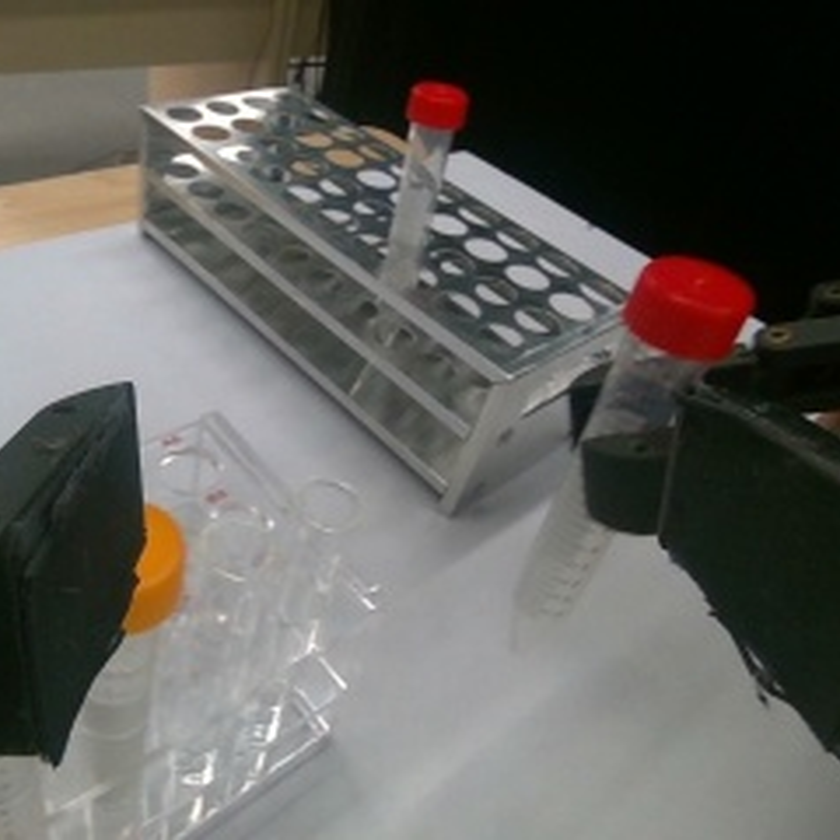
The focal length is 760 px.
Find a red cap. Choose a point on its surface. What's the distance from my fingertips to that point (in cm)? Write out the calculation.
Where the fingertips would meet: at (392, 433), depth: about 11.2 cm
Red cap: at (687, 306), depth: about 13.7 cm
Ahead = object depth - fingertip depth = 13.7 - 11.2 = 2.5 cm
Right of the fingertips: about 5.6 cm
Down from the fingertips: about -2.3 cm
Distance = sqrt(ahead^2 + right^2 + down^2) = sqrt(2.5^2 + 5.6^2 + (-2.3)^2) = 6.5 cm
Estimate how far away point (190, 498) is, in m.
0.204
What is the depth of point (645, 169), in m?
1.071
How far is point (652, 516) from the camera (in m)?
0.151
